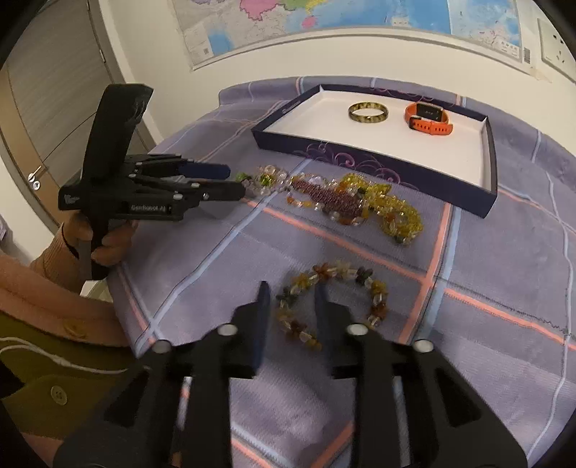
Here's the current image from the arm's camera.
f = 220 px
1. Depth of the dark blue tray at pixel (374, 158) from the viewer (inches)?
Its depth is about 7.5 in.
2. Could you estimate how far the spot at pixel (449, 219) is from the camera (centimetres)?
It's about 15.6 cm away.
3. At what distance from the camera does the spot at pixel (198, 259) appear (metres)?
About 0.190 m.
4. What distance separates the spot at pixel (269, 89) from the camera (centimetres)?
It's roughly 47.2 cm from the lens.
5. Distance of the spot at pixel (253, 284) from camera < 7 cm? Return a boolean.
false
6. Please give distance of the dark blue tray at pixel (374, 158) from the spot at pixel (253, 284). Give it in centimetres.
I get 15.6 cm.
